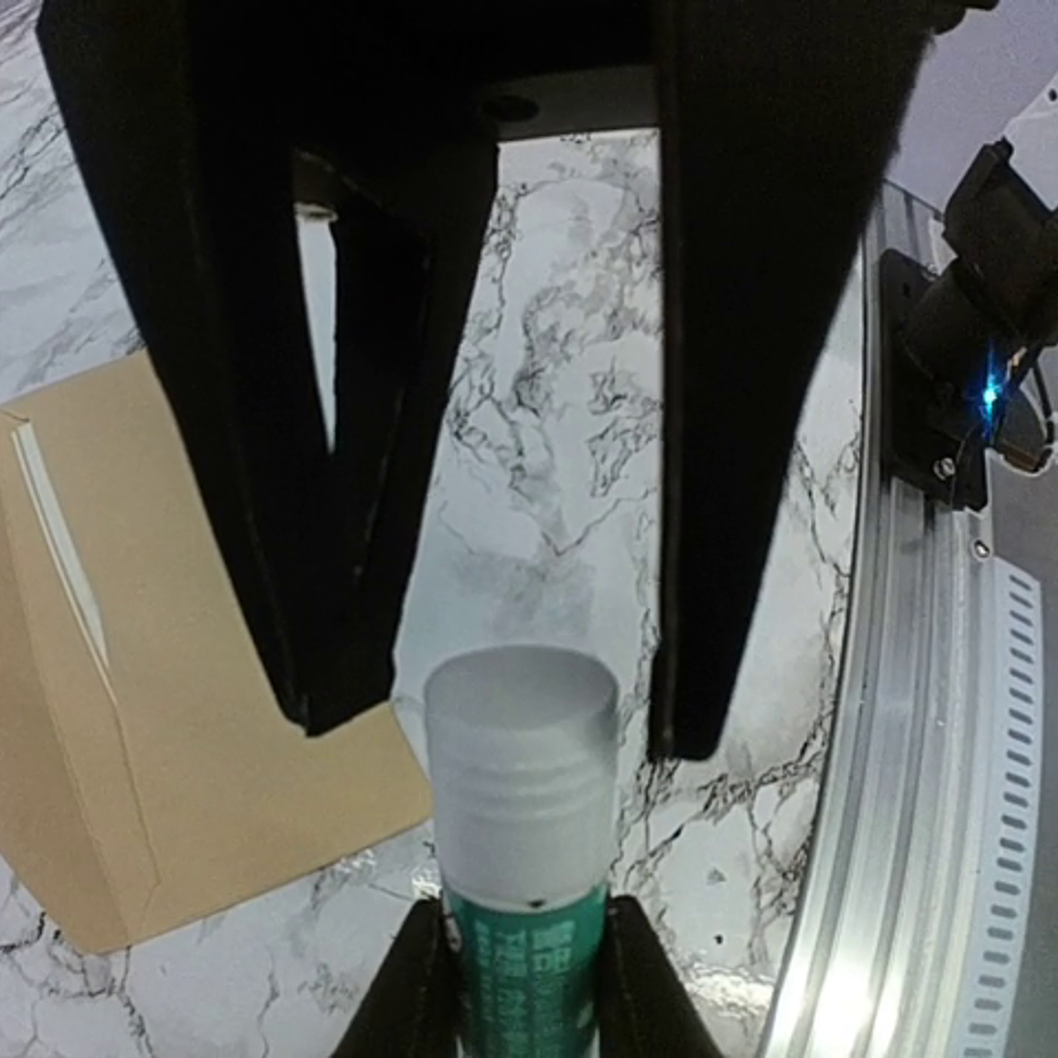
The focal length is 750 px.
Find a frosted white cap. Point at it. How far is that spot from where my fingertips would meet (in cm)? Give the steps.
Where the fingertips would meet: at (528, 931), depth ≈ 9.3 cm
Frosted white cap: at (523, 726), depth ≈ 6.4 cm
Forward = object depth - fingertip depth = 6.4 - 9.3 = -2.9 cm
Right of the fingertips ≈ -0.1 cm
Down from the fingertips ≈ -3.7 cm
Distance = sqrt(forward^2 + right^2 + down^2) = sqrt((-2.9)^2 + (-0.1)^2 + (-3.7)^2) = 4.7 cm
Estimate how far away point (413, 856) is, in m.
0.221
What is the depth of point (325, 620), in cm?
7.4
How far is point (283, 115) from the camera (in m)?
0.052
